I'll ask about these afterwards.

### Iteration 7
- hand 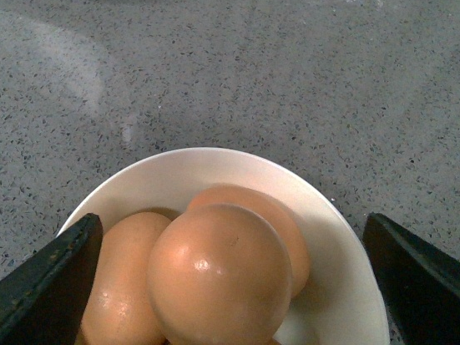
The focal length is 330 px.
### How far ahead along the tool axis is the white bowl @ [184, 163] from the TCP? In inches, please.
That'd be 1.8 inches.


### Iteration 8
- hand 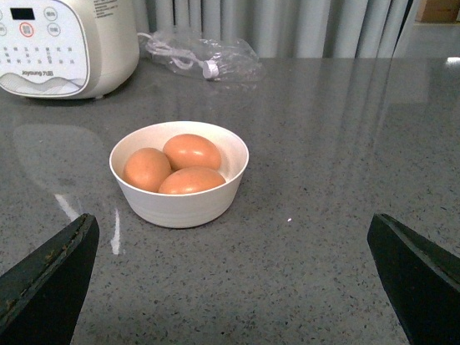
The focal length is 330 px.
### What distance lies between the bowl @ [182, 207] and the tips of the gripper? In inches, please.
I estimate 5.9 inches.

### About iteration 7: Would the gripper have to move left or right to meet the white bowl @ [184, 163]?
The white bowl @ [184, 163]? left.

